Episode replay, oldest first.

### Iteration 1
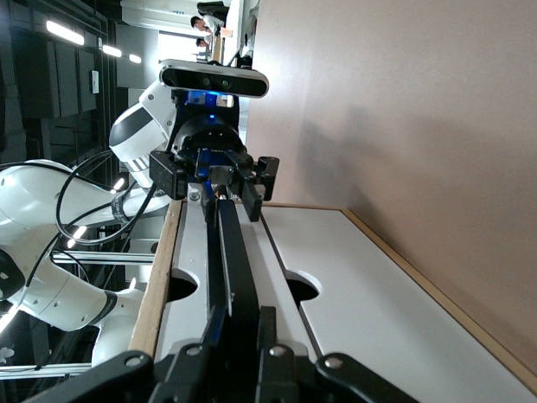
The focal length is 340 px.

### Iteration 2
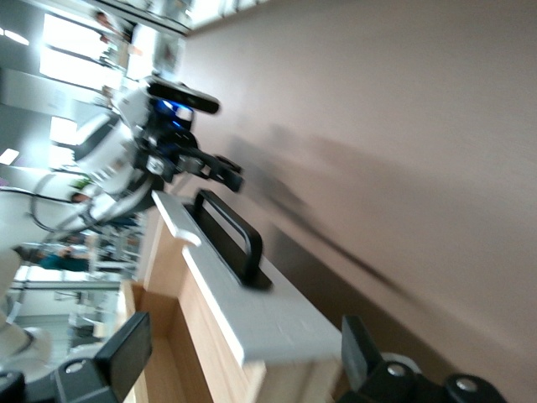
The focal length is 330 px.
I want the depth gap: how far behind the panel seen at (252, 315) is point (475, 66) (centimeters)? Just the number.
6.5

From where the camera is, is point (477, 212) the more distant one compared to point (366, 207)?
No.

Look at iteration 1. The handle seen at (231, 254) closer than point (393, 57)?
Yes.

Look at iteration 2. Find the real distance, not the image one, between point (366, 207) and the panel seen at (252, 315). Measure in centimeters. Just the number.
20.4

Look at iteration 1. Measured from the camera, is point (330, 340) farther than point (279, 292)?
No.

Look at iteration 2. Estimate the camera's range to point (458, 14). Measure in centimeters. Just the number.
29.5

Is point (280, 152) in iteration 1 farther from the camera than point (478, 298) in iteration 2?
Yes.

